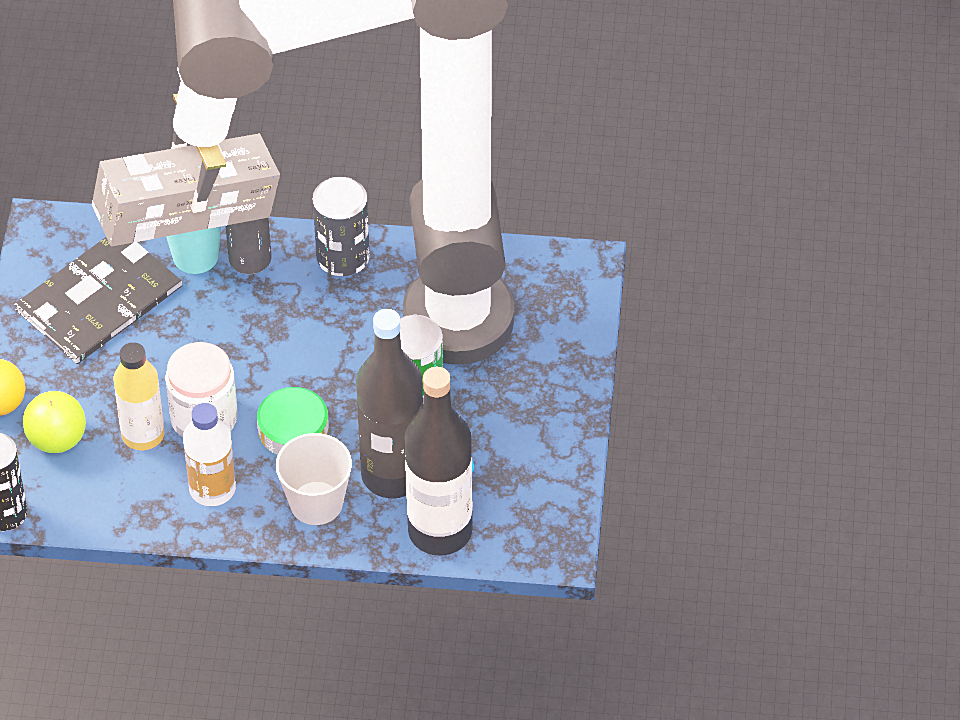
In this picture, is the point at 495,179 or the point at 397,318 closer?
the point at 397,318

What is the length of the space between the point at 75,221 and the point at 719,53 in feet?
4.503

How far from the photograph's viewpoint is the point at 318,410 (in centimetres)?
452.3

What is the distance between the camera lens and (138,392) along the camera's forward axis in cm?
444.1

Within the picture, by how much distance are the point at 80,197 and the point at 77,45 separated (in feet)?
0.979

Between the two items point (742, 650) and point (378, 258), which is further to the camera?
point (742, 650)

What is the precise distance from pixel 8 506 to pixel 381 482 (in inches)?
17.20

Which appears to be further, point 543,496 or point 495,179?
point 495,179

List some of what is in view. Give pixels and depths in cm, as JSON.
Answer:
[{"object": "bottle", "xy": [438, 471], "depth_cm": 430.2}, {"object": "book", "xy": [97, 297], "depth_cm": 465.5}]

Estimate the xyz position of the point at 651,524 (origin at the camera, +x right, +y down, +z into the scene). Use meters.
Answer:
(0.237, 0.228, 5.250)

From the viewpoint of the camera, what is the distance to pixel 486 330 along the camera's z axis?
180.82 inches

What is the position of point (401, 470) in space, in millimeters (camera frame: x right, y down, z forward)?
(-92, 130, 4446)

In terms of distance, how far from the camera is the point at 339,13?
4.120m

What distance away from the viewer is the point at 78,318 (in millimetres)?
4636

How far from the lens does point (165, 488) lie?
177.14 inches

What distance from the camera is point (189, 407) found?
14.685 feet

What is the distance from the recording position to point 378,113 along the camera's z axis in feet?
18.682

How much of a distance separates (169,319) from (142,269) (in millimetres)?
78
